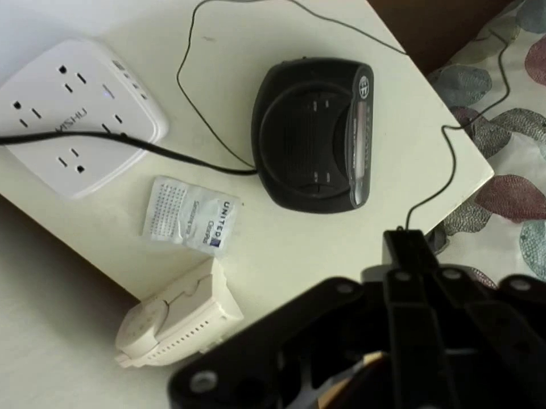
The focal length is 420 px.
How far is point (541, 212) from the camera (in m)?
0.61
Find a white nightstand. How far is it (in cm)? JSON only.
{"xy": [282, 249], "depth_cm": 41.8}
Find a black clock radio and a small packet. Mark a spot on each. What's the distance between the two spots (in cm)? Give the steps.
Black clock radio: at (311, 136), depth: about 34.8 cm
Small packet: at (191, 215), depth: about 39.0 cm
Difference in the image plane: about 13.2 cm
Depth difference = 39.0 - 34.8 = 4.2 cm
Distance = sqrt(difference in the image plane^2 + depth difference^2) = sqrt(13.2^2 + 4.2^2) = 13.9 cm
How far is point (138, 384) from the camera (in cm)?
38.2
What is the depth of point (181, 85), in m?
0.37
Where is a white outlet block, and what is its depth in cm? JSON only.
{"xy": [75, 116], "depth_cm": 32.3}
